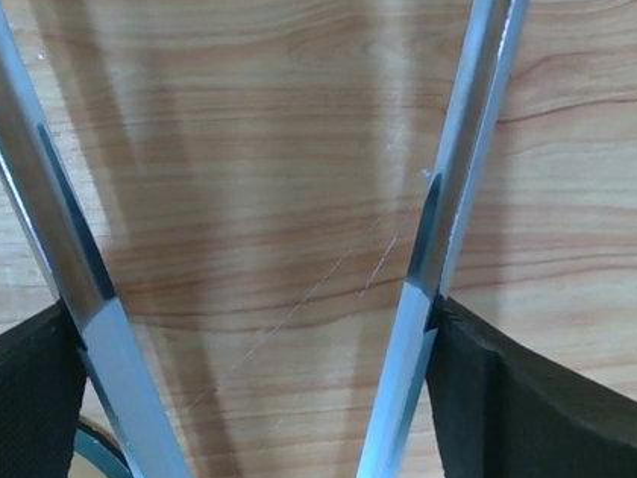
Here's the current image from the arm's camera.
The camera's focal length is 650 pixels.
the point at (240, 25) depth: 13.0 cm.
camera depth of the point at (67, 434): 12.6 cm.
distance camera to the point at (3, 446): 9.8 cm.
the point at (420, 425) compared to the point at (428, 190), nearer: The point at (428, 190).
the point at (310, 93) camera range: 13.6 cm.
depth at the point at (147, 286): 15.0 cm.
